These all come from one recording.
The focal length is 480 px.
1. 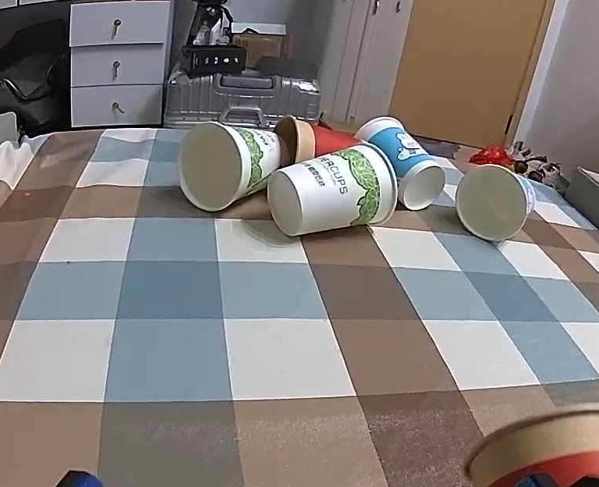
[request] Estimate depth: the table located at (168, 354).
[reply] It's roughly 23.9 centimetres from the lens.
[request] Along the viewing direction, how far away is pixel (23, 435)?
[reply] 17.8 centimetres or so.
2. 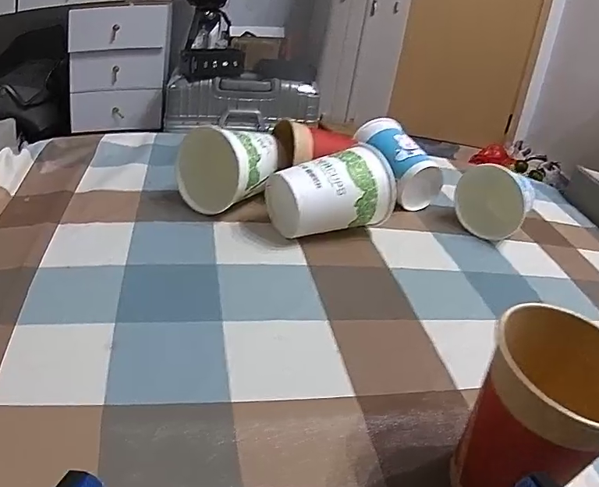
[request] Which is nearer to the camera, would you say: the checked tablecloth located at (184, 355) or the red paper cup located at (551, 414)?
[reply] the red paper cup
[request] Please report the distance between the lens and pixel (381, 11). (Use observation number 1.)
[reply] 151.8 centimetres or so.
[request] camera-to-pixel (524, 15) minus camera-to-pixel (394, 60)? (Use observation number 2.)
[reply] Estimated 40.0 centimetres.
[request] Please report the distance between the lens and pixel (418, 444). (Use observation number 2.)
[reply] Depth: 21.1 centimetres.
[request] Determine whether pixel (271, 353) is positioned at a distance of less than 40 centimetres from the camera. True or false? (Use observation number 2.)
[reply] True.
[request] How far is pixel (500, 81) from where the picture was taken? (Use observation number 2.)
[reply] Somewhere near 220.3 centimetres.
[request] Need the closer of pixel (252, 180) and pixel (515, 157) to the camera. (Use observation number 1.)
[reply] Pixel (252, 180) is nearer.
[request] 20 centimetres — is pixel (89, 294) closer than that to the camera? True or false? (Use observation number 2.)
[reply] False.
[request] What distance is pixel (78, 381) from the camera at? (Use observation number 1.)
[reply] It's 21.2 centimetres away.
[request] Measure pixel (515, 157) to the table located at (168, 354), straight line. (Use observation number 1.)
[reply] Somewhere around 216.4 centimetres.
